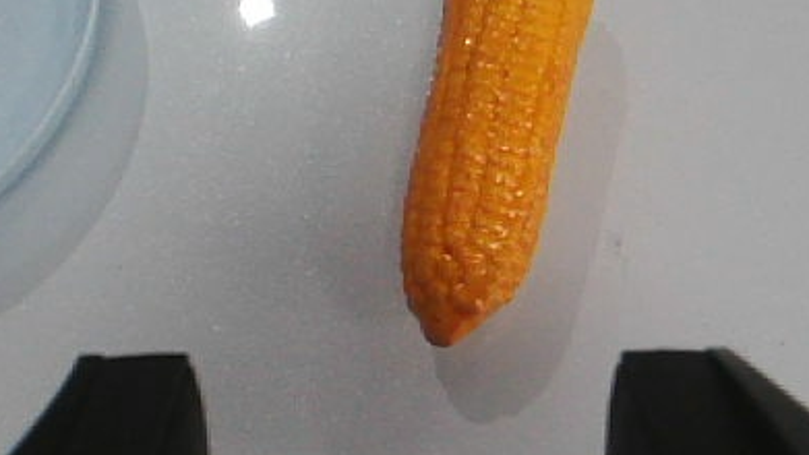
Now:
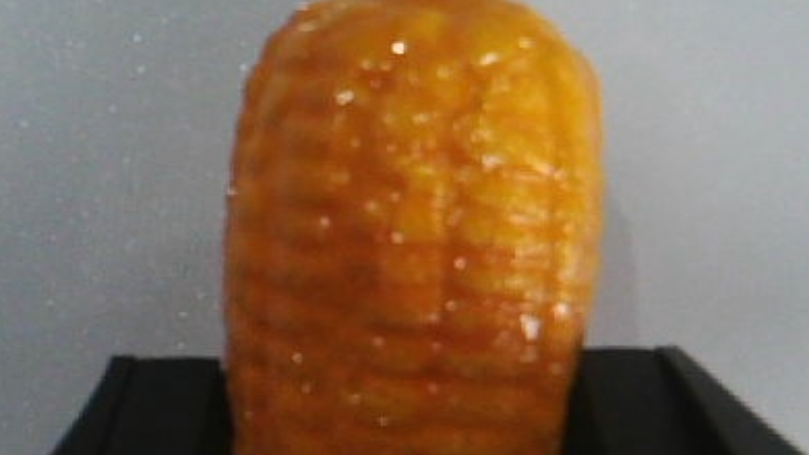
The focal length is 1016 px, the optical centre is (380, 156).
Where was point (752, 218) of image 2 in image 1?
[677, 40]
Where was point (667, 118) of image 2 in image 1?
[636, 2]
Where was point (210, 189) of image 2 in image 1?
[433, 32]
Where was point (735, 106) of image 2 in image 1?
out of view
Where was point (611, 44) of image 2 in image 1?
out of view
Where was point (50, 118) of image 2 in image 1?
[366, 6]
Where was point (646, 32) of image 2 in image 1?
out of view
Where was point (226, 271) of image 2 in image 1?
out of view
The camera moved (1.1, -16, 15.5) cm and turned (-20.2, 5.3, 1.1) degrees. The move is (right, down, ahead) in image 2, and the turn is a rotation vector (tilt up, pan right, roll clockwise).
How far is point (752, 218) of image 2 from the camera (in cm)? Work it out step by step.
Match in image 1: (677, 40)
Lens distortion: small
Corrected for the turn = (677, 40) rotated by (20.2, -5.3, -1.1) degrees = (597, -353)
Parallax in y = -353 - 218 = -571 px
Pixels from centre = -353 - 156 = -509 px
Depth = (focal length * move down - pixels from centre * move ahead) / parallax = (1016 * (-16) - (-509) * 15.5) / (-571) = (-16256 - (-7889.5)) / (-571) = -8366.5 / (-571) = 14.7 cm
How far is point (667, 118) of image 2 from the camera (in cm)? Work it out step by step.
Match in image 1: (636, 2)
Lens distortion: small
Corrected for the turn = (636, 2) rotated by (20.2, -5.3, -1.1) degrees = (556, -400)
Parallax in y = -400 - 118 = -518 px
Pixels from centre = -400 - 156 = -556 px
Depth = (focal length * move down - pixels from centre * move ahead) / parallax = (1016 * (-16) - (-556) * 15.5) / (-518) = (-16256 - (-8618)) / (-518) = -7638 / (-518) = 14.7 cm
